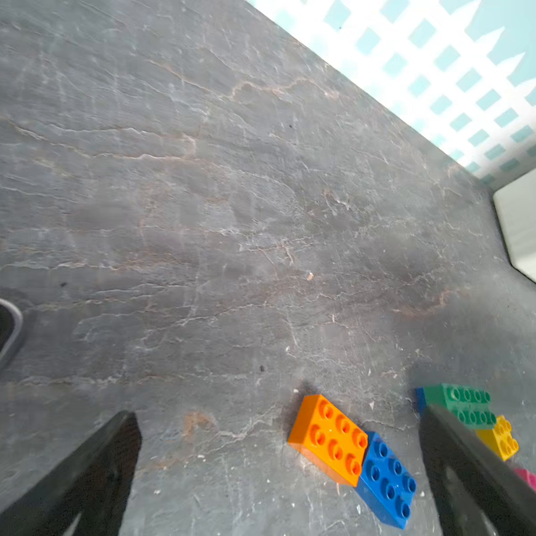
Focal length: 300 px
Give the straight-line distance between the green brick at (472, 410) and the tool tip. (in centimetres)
23.8 cm.
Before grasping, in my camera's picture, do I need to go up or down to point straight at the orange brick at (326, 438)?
Down.
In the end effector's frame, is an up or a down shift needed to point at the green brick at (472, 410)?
Down.
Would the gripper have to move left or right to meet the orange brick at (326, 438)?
Right.
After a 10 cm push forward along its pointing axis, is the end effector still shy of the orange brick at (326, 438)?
No.
